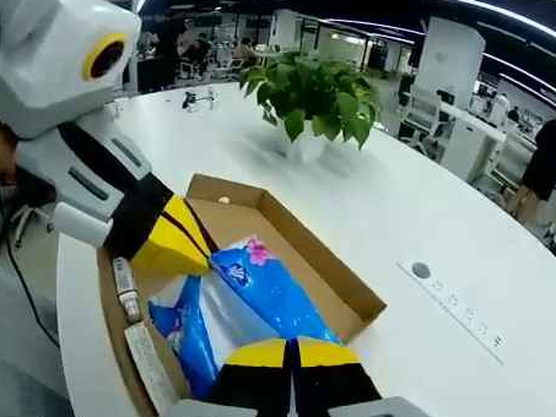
[request] Which sits closer to the camera, the spot at pixel (324, 199) or the spot at pixel (95, 249), in this frame?
A: the spot at pixel (324, 199)
B: the spot at pixel (95, 249)
[reply] B
[request] Is the spot at pixel (475, 410) further away from the camera than the spot at pixel (398, 178)?
A: No
B: Yes
[reply] A
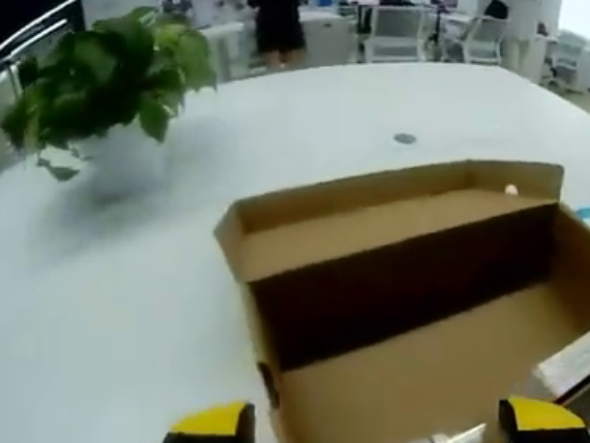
[request] Which sits closer to the camera, the spot at pixel (443, 54) or the spot at pixel (450, 244), in this frame?
A: the spot at pixel (443, 54)
B: the spot at pixel (450, 244)
[reply] B
[request] Is the spot at pixel (423, 189) further away from the camera than the spot at pixel (255, 92)?
A: Yes
B: No
[reply] B
